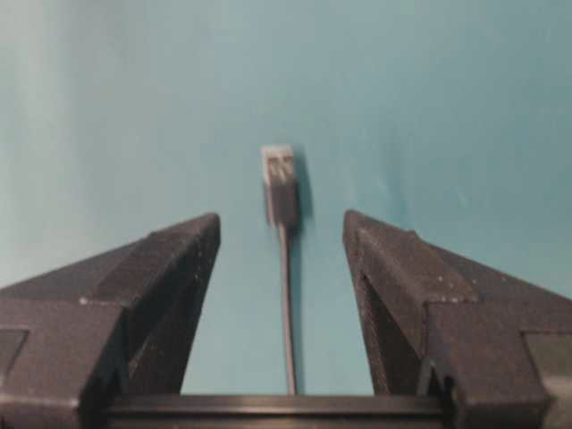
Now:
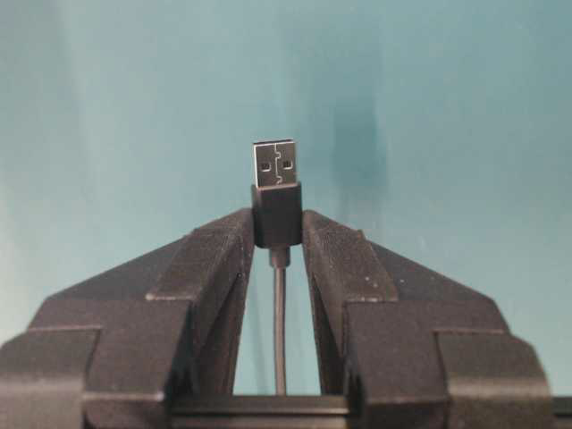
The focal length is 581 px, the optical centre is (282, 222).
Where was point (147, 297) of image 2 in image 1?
on the gripper
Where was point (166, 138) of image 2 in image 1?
[160, 63]
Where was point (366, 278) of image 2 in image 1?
on the gripper
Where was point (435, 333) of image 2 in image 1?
on the gripper
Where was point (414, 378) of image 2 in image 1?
on the gripper
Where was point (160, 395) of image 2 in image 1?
on the gripper
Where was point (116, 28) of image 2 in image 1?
out of view
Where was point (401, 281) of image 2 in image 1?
on the gripper
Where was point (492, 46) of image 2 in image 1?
out of view
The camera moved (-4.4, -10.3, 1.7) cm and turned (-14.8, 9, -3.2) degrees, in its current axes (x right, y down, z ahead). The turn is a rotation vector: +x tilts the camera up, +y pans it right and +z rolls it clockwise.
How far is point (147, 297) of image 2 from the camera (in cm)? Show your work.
Match in image 1: it moves with the camera, so can't triangulate
Depth ~ 9.0 cm
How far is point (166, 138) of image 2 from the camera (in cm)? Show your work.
Match in image 1: (160, 63)
Lens distortion: small
Corrected for the turn = (160, 63) rotated by (14.8, -9, 3.2) degrees = (54, -139)
Disparity in y = -139 - 138 = -277 px
Pixels from centre = -139 - 222 = -361 px
Depth = (focal length * move down - pixels from centre * move ahead) / disparity = (581 * (-10.3) - (-361) * 1.7) / (-277) = (-5984.3 - (-613.7)) / (-277) = -5370.6 / (-277) = 19.4 cm
